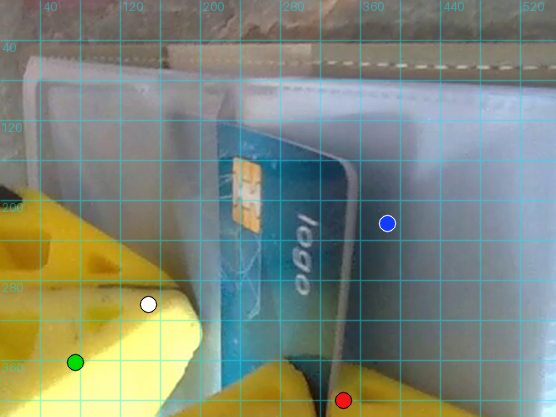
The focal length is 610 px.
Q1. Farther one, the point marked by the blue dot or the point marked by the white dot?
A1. the point marked by the white dot

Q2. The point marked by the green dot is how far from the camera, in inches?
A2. 3.7 in

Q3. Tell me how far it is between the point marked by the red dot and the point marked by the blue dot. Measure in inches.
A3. 0.9 in

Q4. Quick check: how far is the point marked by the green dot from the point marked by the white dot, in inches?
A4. 0.6 in

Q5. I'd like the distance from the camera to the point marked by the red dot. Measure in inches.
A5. 3.1 in

